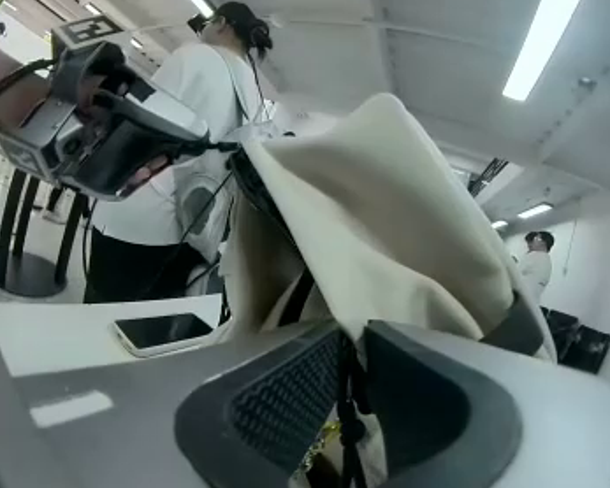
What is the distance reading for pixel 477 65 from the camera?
66.34 inches

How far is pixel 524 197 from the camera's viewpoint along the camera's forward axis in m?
3.63

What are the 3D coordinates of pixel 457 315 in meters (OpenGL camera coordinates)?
(0.072, -0.037, -0.116)

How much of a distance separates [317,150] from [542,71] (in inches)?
77.80

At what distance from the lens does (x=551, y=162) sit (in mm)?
2271

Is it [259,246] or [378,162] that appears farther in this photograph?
[259,246]

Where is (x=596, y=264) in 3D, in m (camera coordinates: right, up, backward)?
(3.479, -0.444, -2.095)

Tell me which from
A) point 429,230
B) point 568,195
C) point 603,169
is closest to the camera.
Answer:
point 429,230

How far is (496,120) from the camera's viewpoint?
2.29 m

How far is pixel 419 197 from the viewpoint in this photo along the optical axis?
122 millimetres

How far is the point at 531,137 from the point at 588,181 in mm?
995

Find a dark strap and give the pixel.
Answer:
[347,452]

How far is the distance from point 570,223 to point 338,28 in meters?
4.27

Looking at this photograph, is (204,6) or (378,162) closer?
(378,162)

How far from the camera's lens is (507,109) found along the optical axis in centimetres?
203.4

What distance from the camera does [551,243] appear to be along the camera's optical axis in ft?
6.59

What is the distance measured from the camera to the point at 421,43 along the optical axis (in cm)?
176.9

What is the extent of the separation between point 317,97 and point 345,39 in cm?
153.4
